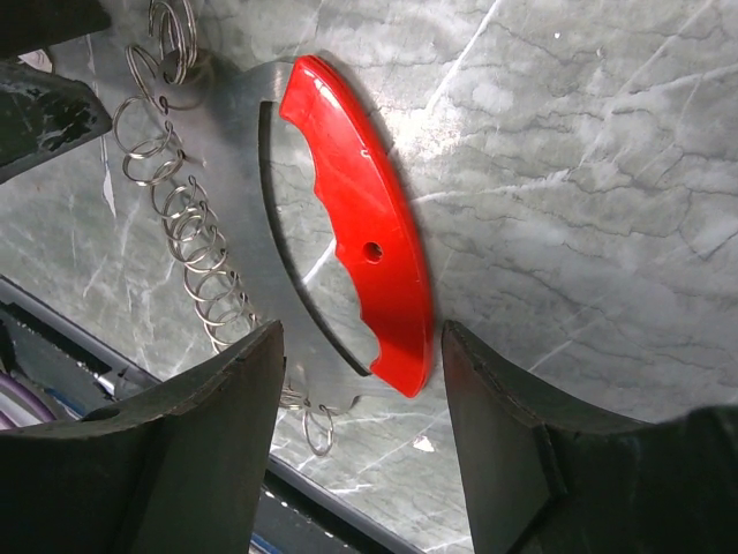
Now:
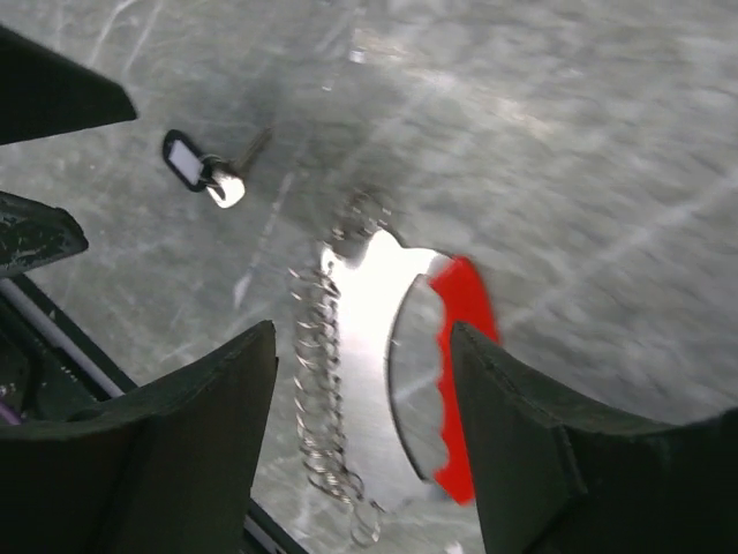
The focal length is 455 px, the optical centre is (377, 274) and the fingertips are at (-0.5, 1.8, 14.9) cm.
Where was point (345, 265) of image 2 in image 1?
[185, 122]
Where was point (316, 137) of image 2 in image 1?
out of view
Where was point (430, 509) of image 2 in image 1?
[381, 404]
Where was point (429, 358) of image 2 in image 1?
[320, 220]
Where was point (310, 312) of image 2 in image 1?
[178, 198]
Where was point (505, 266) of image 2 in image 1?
[372, 50]
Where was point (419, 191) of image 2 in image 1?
out of view
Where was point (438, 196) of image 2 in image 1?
out of view
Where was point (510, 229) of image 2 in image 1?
out of view
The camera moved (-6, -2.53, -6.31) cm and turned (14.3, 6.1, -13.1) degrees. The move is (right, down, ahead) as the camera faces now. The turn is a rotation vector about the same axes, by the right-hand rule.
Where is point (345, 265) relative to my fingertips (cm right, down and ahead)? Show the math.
Match in image 1: (185, 122)
Lens distortion: small
With the camera's turn undone = (185, 122) rotated by (-14.3, -6.1, 13.1) degrees = (166, 192)
Shift in x = 166 − 345 = -179 px
Pixels from centre = 166 − 377 = -211 px
Depth = (focal length × move right − pixels from centre × move ahead) ÷ shift = (455 × (-6) − (-211) × (-6.31)) ÷ (-179) = (-2730 − 1331.41) ÷ (-179) = -4061.41 ÷ (-179) = 22.7 cm
Right of the camera = (x − centre x) × depth ÷ focal length = (345 − 377) × 22.7 ÷ 455 = -1.6 cm
Down from the camera = (y − centre y) × depth ÷ focal length = (265 − 274) × 22.7 ÷ 455 = -0.4 cm
From the fingertips = (right, down, depth) − fingertips = (-1.6, -0.4, 22.7) − (-0.5, 1.8, 14.9) = (-1.1, -2.2, 7.8) cm
Would closing now pinch that exact spot? no
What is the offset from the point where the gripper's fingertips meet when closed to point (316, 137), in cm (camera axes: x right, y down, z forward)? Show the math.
Match in image 1: out of view, so can't triangulate
Depth by eye ≈ 22.8 cm
Right of the camera = (x − centre x) × depth ÷ focal length = (316 − 377) × 22.8 ÷ 455 = -3.1 cm
Down from the camera = (y − centre y) × depth ÷ focal length = (137 − 274) × 22.8 ÷ 455 = -6.9 cm
From the fingertips = (right, down, depth) − fingertips = (-3.1, -6.9, 22.8) − (-0.5, 1.8, 14.9) = (-2.6, -8.7, 7.9) cm
Would closing now pinch that exact spot? no
